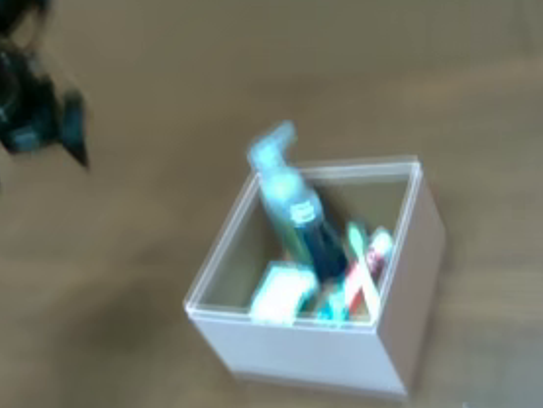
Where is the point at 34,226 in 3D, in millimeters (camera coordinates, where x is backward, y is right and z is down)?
(-1037, -392, 36)

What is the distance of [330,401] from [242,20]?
60.8cm

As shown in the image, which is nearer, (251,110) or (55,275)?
(55,275)

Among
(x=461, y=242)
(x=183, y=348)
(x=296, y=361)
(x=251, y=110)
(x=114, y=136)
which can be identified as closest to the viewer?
(x=296, y=361)

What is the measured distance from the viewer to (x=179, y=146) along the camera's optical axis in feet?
3.420

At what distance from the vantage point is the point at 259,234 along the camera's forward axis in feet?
2.299

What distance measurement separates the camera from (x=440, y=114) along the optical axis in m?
0.828

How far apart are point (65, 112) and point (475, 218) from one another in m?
0.428

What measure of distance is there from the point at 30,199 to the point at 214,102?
37.3cm

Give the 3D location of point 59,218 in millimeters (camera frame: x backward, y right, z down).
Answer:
(-1026, -346, 23)

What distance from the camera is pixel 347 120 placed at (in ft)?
2.961

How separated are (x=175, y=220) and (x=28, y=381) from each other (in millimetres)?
278

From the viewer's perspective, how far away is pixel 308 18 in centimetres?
92.8

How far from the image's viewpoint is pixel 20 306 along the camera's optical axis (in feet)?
2.916

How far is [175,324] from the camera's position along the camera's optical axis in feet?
2.415

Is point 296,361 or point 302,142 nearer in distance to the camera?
point 296,361

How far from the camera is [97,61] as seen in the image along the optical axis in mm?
1145

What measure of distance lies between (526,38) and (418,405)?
529 millimetres

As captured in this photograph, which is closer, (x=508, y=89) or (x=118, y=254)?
(x=508, y=89)

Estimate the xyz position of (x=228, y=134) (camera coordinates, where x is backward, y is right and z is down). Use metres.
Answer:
(-1.007, -0.069, -0.112)

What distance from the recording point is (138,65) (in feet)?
3.668

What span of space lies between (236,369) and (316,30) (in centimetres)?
52.5

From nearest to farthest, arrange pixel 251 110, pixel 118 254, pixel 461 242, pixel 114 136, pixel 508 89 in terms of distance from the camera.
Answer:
pixel 461 242 < pixel 508 89 < pixel 118 254 < pixel 251 110 < pixel 114 136
